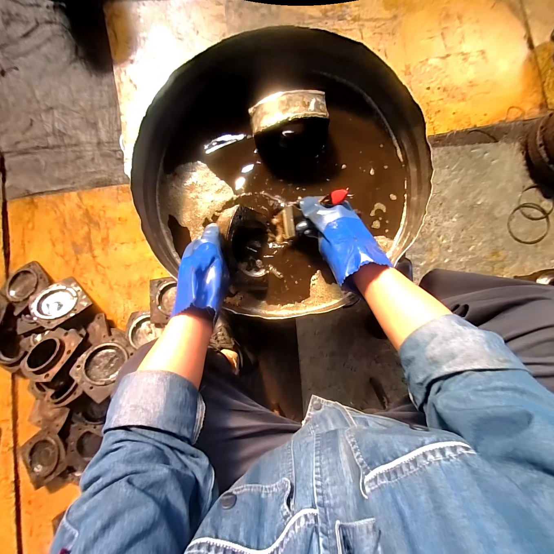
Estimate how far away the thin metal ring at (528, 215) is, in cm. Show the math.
Endpoints: (506, 223), (550, 223)
Real span ≈ 13.9 cm
Span in the image = 550 - 506 = 44 px
Focal length ≈ 250 px
Depth = focal length · real span / span in the image = 250 · 13.9 / 44 = 79.0 cm
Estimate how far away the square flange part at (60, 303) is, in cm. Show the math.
Endpoints: (33, 320), (82, 288)
Real span ≈ 19.9 cm
Span in the image = √((82 - 33)² + (320 - 288)²) = 59 px
Depth = focal length · real span / span in the image = 250 · 19.9 / 59 = 84.3 cm
